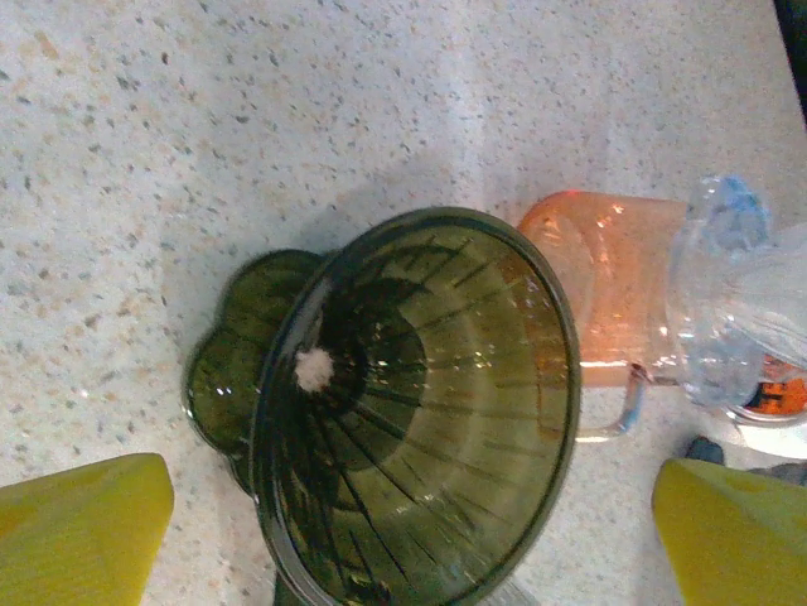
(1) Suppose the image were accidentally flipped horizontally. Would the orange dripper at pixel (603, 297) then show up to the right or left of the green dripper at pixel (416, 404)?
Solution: Left
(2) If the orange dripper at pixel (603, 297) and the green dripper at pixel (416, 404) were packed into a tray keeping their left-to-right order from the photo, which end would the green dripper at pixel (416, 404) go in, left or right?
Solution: Left
